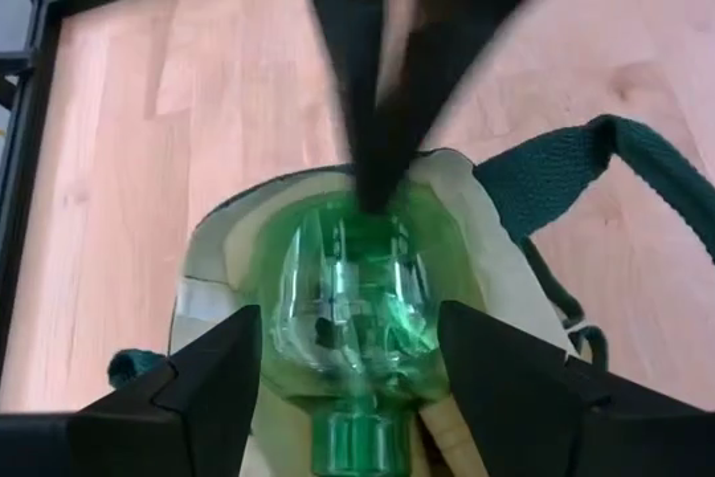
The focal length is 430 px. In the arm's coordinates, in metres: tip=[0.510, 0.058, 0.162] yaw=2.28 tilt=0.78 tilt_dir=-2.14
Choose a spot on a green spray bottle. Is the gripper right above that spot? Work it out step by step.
Green spray bottle: pixel (351, 312)
Spot straight below the gripper: (352, 324)
Error right in the image ≈ 0.000 m
Error up in the image ≈ 0.004 m
Image right, in the arm's axes = (cos(yaw), sin(yaw)) = (cos(2.28), sin(2.28)) = (-0.651, 0.759)
Image up, in the arm's axes = (-sin(yaw), cos(yaw)) = (-0.759, -0.651)
Move = error right × image right + error up × image up = 0.000 × (-0.651, 0.759) + 0.004 × (-0.759, -0.651) = (-0.003, -0.003) m
Goal = tip + move = (0.510, 0.058) + (-0.003, -0.003) = (0.507, 0.055) m
Distance to move = √((-0.003)² + (-0.003)²) = 0.004 m
Lined up (within 0.02 m)? 0.004 < 0.02, so yes
